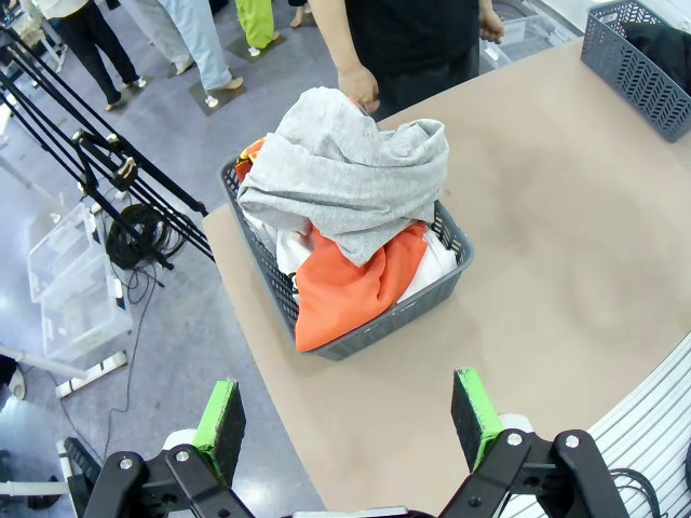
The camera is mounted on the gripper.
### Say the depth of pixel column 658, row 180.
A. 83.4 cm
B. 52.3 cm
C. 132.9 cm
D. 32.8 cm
B. 52.3 cm

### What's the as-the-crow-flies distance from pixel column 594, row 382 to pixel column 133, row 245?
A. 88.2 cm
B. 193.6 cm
B. 193.6 cm

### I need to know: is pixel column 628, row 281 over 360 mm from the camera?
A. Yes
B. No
A. Yes

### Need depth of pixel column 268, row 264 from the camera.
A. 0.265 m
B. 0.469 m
B. 0.469 m

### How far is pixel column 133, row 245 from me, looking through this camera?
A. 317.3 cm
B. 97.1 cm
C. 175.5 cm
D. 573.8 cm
C. 175.5 cm

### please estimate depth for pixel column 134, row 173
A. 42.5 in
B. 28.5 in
A. 42.5 in

